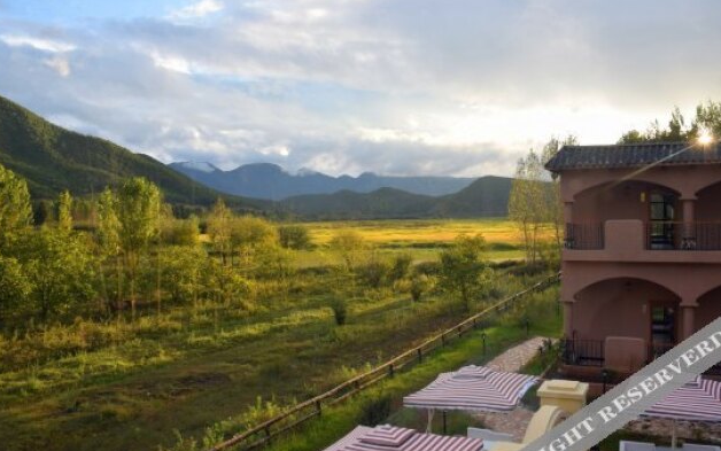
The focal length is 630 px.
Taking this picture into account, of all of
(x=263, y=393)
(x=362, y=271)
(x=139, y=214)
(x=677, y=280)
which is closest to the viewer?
(x=677, y=280)

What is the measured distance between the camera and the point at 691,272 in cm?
1554

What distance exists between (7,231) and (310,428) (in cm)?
1999

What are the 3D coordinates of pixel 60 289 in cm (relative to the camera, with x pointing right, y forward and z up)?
(-1218, 2545, -261)

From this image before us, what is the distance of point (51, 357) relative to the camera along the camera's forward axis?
22961 mm

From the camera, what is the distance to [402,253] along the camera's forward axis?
4655 cm

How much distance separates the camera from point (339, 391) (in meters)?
17.1

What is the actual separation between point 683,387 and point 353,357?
1362cm

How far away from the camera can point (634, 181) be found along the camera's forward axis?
17255 millimetres

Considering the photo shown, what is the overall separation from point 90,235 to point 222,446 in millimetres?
28911

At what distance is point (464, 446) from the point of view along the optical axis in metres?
8.61

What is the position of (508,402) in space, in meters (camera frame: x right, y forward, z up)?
(2.51, 10.67, -3.01)

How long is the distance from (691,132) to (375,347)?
2291 centimetres

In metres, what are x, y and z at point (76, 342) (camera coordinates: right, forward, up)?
(-11.07, 24.45, -4.56)

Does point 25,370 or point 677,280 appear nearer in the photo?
point 677,280

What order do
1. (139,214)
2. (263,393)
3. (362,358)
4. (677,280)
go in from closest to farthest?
(677,280) → (263,393) → (362,358) → (139,214)

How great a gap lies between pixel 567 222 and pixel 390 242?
175 ft

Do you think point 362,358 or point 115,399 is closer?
point 115,399

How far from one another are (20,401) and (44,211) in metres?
43.4

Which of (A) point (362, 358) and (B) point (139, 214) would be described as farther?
(B) point (139, 214)

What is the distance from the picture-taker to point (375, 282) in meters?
40.6

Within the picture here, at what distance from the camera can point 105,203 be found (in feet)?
95.0

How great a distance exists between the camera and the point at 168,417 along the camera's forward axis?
16.9 m
